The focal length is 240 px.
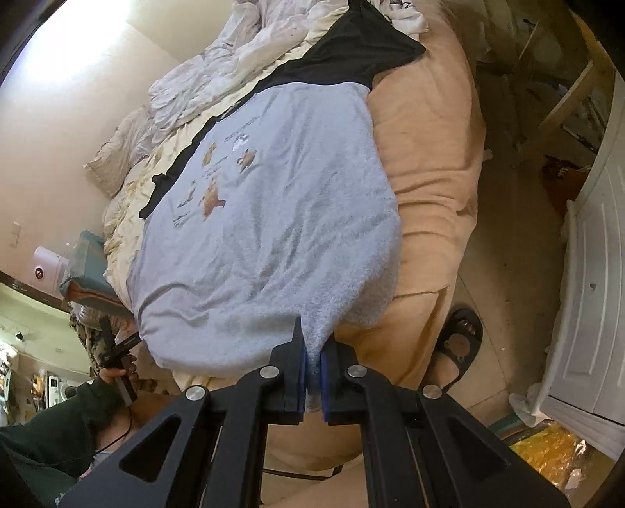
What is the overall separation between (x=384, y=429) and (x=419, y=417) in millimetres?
16

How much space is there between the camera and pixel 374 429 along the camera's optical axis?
52 millimetres

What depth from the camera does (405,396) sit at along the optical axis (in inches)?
2.64

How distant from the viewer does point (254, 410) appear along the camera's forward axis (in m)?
0.060

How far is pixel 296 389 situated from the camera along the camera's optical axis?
0.247ft

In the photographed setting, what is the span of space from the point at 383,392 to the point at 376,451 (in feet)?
0.076

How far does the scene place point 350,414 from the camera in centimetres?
6.7

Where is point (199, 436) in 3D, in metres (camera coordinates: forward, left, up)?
(0.052, 0.033, -0.051)

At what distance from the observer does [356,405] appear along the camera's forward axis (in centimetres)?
6.8

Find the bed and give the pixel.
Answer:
(430,164)

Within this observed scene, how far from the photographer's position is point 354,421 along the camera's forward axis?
6.8 cm

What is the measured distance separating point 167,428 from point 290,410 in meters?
0.041

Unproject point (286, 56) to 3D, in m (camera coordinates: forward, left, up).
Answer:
(0.578, 0.088, 0.674)

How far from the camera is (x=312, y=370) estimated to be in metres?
0.093

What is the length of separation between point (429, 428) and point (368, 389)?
24 millimetres
